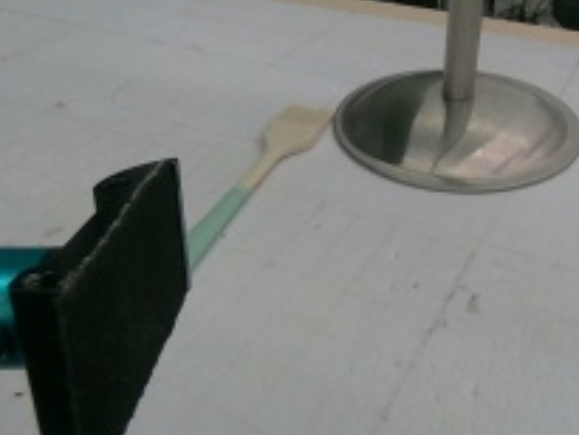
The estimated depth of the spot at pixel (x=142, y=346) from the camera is 0.08 meters.
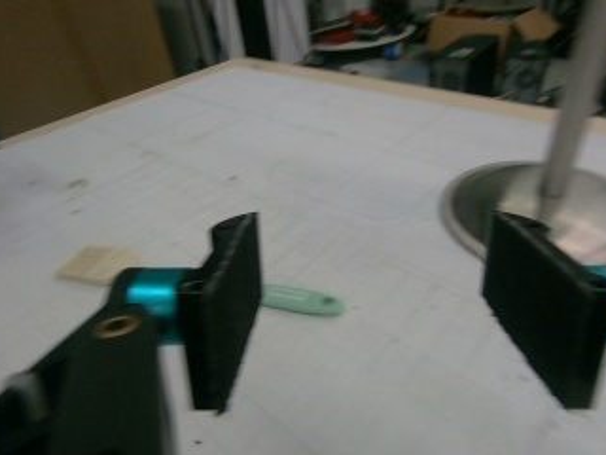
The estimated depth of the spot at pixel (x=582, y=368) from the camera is 0.07 meters.
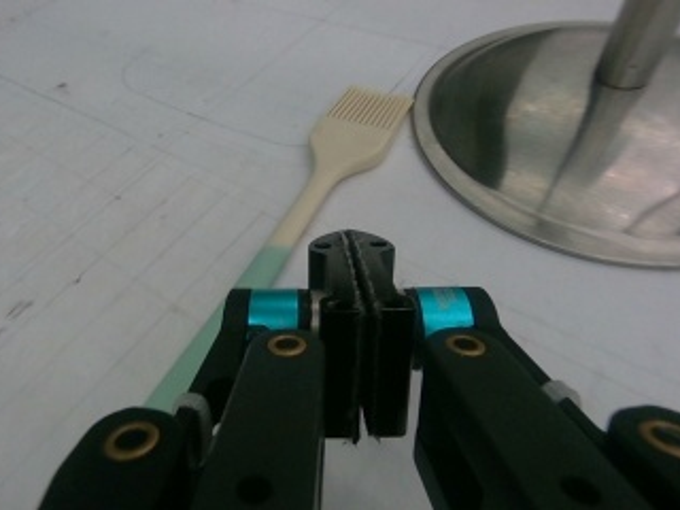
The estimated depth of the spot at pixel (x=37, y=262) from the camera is 0.16 meters.
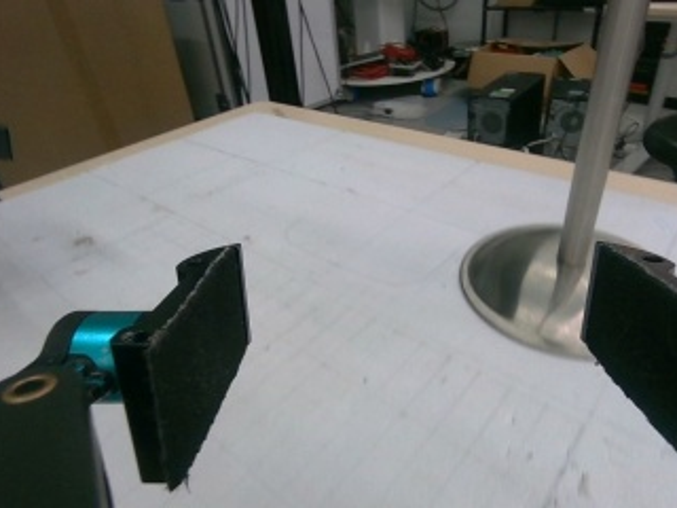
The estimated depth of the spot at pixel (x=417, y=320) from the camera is 0.30 meters.
